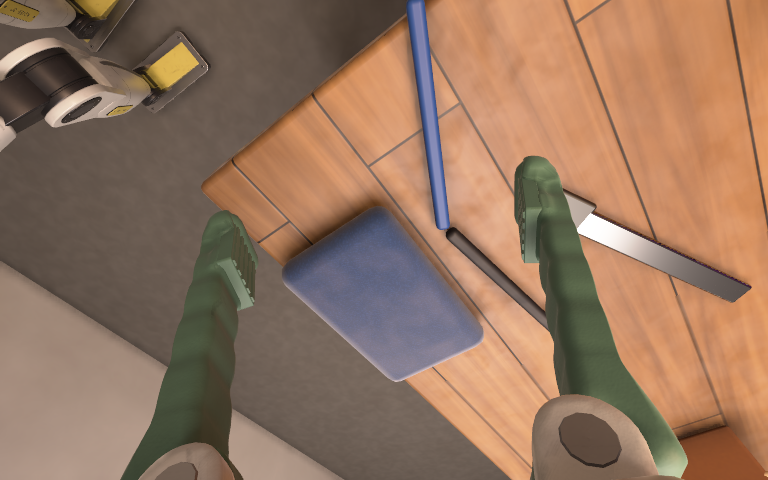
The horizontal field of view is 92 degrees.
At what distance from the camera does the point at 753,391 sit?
53.6 cm

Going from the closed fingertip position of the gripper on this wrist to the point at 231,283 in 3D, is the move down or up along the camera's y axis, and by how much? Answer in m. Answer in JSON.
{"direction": "down", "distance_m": 0.030}

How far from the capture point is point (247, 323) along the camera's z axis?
4.931 ft

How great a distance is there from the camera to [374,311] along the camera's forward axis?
400 millimetres

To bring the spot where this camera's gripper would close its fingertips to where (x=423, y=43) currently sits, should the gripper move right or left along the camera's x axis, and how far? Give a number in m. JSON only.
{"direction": "right", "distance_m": 0.033}

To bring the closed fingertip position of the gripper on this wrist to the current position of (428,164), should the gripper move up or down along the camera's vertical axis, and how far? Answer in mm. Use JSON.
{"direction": "up", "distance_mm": 56}

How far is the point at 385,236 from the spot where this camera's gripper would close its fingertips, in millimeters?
174

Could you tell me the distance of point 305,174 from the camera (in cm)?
35.2

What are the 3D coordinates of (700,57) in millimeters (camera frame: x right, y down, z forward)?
(256, -148, 301)

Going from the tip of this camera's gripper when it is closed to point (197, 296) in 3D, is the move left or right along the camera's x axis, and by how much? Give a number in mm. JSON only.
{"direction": "left", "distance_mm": 61}

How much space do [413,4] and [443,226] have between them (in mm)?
190

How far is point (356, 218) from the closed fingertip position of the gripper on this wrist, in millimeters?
183

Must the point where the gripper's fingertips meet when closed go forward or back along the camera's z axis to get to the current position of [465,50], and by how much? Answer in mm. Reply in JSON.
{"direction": "forward", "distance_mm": 120}

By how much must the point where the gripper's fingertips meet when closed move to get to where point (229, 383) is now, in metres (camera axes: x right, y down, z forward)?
(-0.045, 0.057, -0.061)

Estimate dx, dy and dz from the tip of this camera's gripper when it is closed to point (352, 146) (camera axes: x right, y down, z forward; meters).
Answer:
(-0.026, -0.073, 0.162)

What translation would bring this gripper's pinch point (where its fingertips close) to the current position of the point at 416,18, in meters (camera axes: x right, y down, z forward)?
(0.026, -0.150, 0.096)

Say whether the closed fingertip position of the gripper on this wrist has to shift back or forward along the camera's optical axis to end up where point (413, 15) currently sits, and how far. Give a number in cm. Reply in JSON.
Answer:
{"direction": "forward", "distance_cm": 9.6}

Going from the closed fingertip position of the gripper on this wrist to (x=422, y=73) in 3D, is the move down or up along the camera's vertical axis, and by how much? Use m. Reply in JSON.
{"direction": "up", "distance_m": 0.119}
